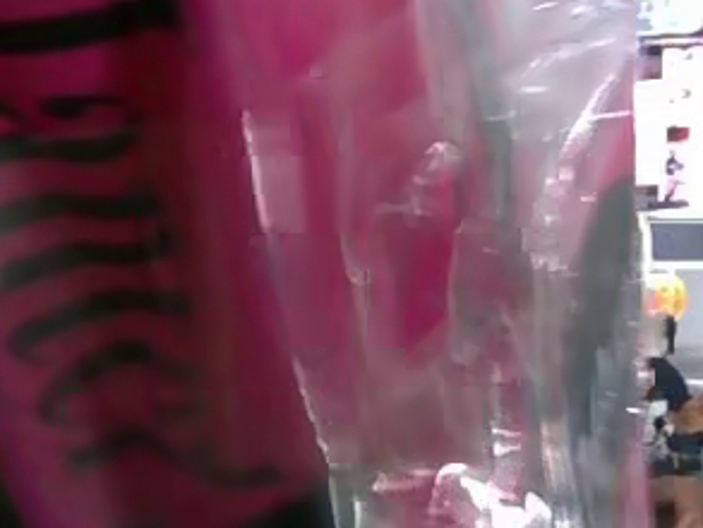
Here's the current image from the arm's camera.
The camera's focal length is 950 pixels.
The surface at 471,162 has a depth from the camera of 2.6 inches.
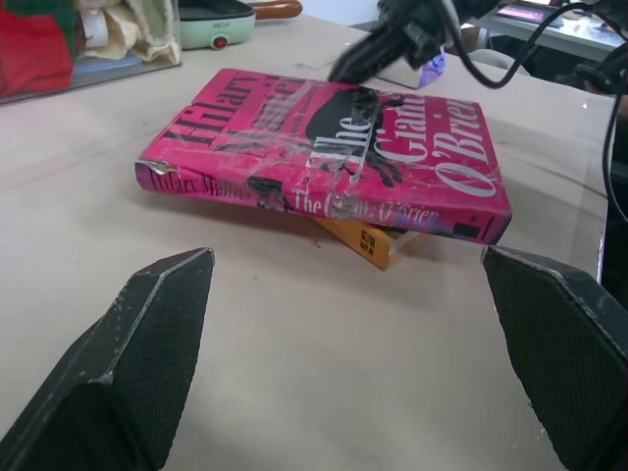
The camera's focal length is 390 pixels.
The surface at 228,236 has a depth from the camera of 10.2 inches.
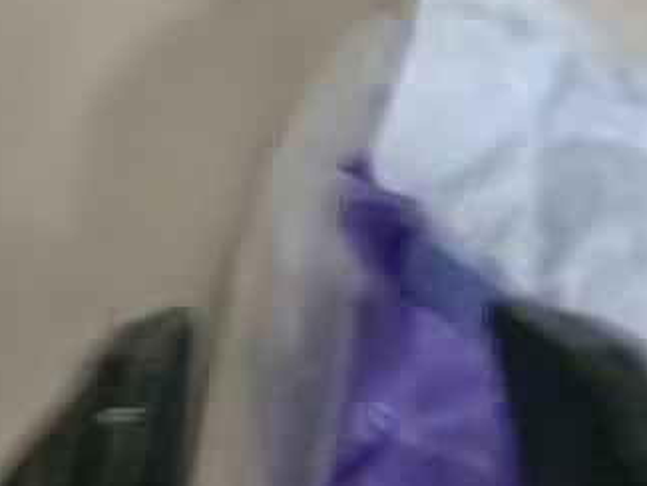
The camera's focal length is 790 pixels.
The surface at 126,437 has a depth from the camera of 2.8 inches.
